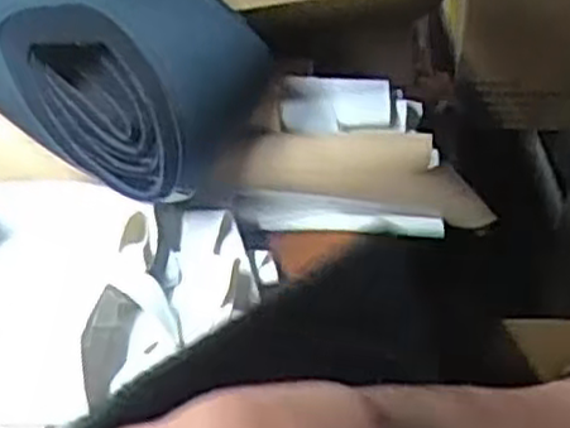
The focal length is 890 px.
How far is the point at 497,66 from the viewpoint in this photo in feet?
3.959

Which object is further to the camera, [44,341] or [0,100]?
[0,100]

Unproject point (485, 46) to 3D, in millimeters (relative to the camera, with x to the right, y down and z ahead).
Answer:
(260, -218, 1141)

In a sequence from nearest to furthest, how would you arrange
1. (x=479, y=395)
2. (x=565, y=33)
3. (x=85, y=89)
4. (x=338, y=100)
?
(x=479, y=395)
(x=85, y=89)
(x=338, y=100)
(x=565, y=33)

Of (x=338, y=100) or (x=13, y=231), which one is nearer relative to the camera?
(x=13, y=231)

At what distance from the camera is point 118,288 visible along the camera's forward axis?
1.625 ft

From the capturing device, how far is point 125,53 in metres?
0.555

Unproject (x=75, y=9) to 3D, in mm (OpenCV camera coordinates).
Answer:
(-133, -130, 567)

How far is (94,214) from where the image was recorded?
52.9 centimetres

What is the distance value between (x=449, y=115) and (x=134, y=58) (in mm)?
480

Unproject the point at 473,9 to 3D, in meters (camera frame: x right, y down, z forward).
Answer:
(0.220, -0.239, 1.030)

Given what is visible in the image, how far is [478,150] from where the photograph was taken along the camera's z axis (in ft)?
3.366

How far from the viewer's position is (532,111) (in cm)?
103.5

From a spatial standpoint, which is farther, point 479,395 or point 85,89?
point 85,89

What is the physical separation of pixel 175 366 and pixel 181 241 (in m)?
0.322

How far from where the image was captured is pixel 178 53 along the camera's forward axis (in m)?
0.552

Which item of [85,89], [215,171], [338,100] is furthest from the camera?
[338,100]

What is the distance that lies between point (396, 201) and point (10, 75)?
0.269 metres

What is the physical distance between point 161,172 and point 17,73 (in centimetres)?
10.7

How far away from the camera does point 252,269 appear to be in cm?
57.5

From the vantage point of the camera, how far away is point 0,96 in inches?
21.56

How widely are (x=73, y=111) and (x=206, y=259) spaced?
12.1 cm

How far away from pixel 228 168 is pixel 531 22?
65.1cm
